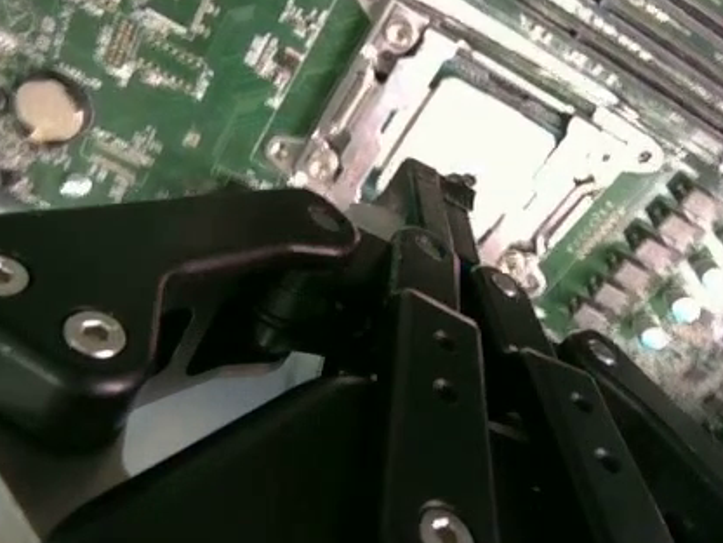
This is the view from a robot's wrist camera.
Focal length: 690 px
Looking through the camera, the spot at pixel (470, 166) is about 20.1 centimeters away.
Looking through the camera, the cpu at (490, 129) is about 19.4 centimeters away.
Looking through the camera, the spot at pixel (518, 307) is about 12.2 centimeters away.
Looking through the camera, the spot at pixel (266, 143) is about 21.0 centimeters away.
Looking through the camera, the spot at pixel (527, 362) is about 9.9 centimeters away.
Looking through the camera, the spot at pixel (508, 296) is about 12.5 centimeters away.
